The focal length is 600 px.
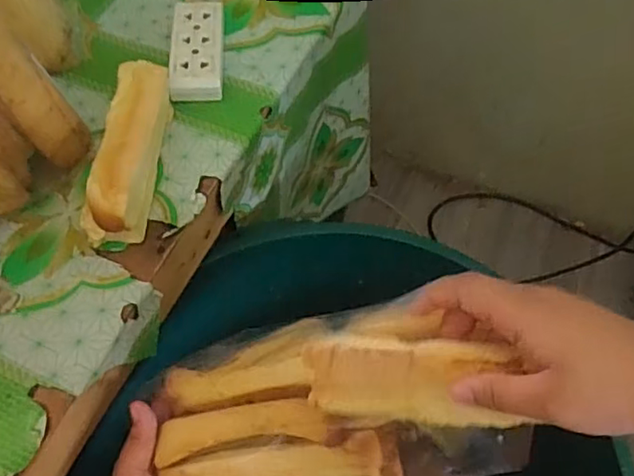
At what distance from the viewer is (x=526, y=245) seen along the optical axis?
1135 millimetres

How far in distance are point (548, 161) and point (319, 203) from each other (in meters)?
0.541

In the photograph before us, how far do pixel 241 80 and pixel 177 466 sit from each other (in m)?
0.317

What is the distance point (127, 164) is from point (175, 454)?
20.1 cm

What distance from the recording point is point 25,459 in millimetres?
350

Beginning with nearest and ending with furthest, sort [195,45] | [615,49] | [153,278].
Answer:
[153,278] → [195,45] → [615,49]

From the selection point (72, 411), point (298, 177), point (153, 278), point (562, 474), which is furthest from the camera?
point (298, 177)

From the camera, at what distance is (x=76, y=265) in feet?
1.382

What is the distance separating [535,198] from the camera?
118.8 centimetres

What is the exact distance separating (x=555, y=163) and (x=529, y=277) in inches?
8.54

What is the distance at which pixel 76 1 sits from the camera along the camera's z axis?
578 millimetres

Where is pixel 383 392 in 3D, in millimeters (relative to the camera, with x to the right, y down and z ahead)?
(35, 83, 318)

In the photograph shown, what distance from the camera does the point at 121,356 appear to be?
0.406 m

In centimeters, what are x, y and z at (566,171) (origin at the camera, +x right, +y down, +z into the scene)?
(45.8, -12.1, 111.4)

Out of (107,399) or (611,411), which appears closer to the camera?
(611,411)

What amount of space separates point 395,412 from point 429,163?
0.972 meters

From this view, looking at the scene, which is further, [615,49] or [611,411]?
[615,49]

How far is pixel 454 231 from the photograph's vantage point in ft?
3.797

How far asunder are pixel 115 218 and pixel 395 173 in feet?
2.945

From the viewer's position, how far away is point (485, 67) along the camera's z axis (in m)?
1.091

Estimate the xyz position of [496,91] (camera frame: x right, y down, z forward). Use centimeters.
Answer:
(32.5, -26.6, 110.2)

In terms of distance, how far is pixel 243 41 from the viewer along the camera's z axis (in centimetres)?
55.1
